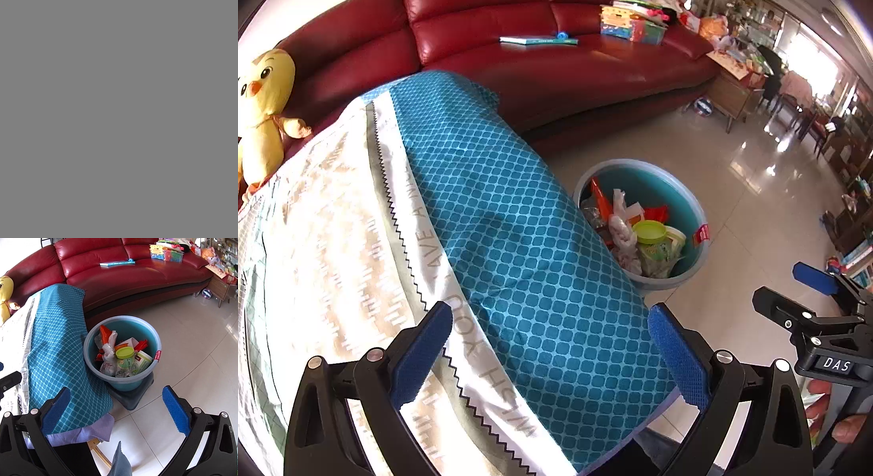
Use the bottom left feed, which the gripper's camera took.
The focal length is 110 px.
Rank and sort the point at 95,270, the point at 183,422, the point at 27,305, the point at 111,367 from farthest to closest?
the point at 95,270
the point at 27,305
the point at 111,367
the point at 183,422

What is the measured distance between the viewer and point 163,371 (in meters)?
0.72

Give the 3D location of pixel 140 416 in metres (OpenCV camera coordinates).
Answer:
(0.129, 0.356, 0.595)

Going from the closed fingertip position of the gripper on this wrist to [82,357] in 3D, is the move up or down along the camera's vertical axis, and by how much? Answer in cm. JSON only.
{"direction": "up", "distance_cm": 3.4}

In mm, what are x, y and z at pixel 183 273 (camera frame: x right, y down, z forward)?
(640, -804, 729)

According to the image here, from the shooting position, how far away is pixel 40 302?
405mm

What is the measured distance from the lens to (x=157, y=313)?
981 mm

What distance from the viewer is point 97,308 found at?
2.202 ft

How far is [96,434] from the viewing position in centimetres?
18.4

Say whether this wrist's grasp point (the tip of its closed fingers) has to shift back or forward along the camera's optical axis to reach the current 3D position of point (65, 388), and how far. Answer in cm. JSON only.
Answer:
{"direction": "back", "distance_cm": 3.0}

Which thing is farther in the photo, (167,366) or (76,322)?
(167,366)

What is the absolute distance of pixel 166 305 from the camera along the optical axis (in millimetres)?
1042

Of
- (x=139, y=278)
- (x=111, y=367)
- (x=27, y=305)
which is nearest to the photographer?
(x=111, y=367)

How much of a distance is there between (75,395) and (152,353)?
270mm

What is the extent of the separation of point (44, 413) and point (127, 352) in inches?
11.50

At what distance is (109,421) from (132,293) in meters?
0.75

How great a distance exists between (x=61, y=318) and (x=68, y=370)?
0.612 feet

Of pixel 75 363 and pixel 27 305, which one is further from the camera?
pixel 27 305

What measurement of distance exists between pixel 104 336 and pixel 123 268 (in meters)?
0.71

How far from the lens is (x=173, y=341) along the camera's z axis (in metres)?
0.82

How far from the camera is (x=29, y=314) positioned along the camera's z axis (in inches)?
14.91

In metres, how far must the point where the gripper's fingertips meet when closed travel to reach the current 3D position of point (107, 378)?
0.15

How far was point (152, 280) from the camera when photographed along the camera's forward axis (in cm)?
66.0

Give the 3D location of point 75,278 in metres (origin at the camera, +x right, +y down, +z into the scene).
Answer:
(-0.360, -0.666, 0.733)

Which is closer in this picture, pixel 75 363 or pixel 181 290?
pixel 75 363

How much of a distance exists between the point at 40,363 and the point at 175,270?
3.941ft

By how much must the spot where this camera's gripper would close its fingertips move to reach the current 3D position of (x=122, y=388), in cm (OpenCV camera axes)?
(1.6, 10.3, 35.4)
